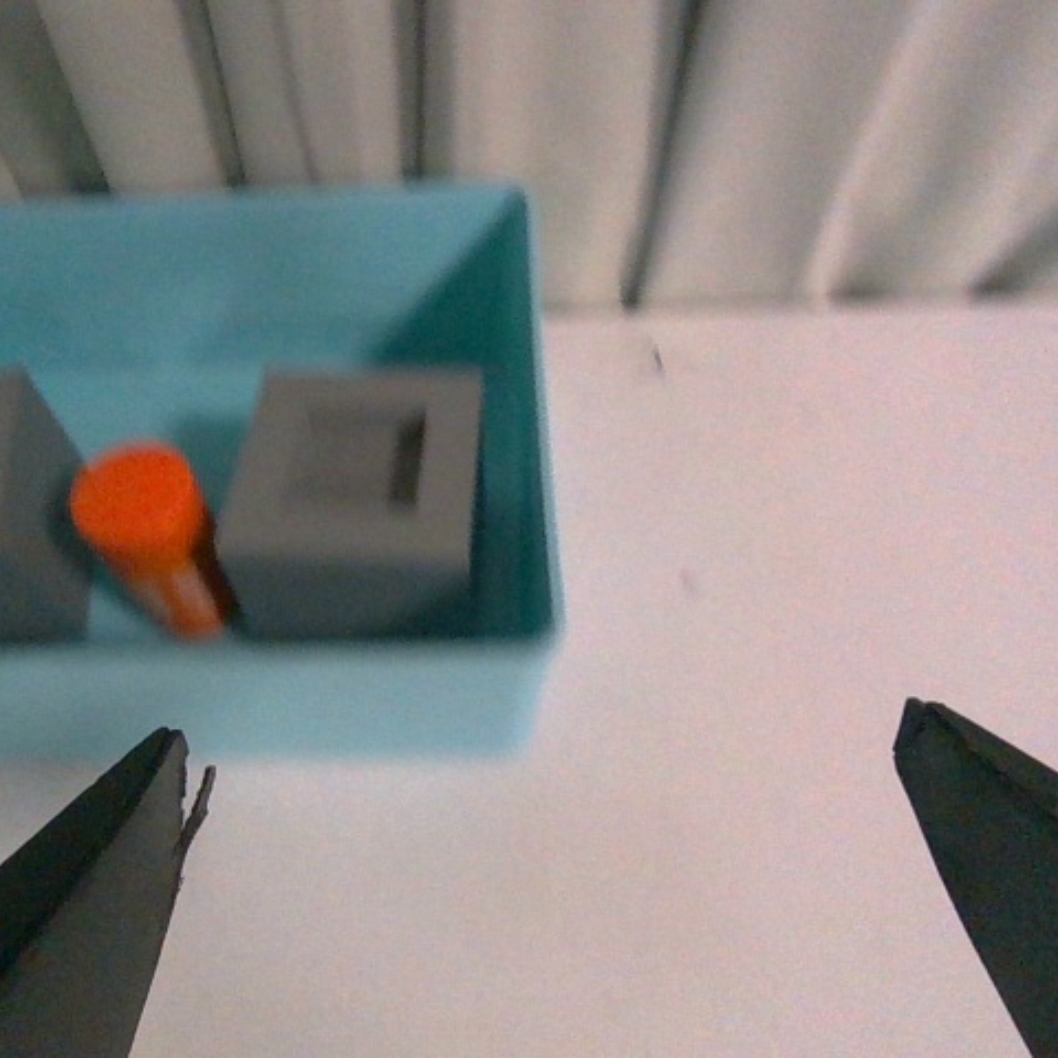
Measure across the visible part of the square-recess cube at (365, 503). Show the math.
True size: about 8.8 cm
Edges: (225, 503), (472, 503)
Size in pixels = 472 - 225 = 247 px
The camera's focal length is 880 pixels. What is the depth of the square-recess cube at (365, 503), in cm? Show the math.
Depth = focal length * true size / size in pixels = 880 * 8.8 / 247 = 31.4 cm
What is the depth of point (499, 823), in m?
0.33
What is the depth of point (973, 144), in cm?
41.2
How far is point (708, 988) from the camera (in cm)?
29.3
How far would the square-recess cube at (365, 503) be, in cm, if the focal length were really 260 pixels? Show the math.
Depth = focal length * true size / size in pixels = 260 * 8.8 / 247 = 9.3 cm
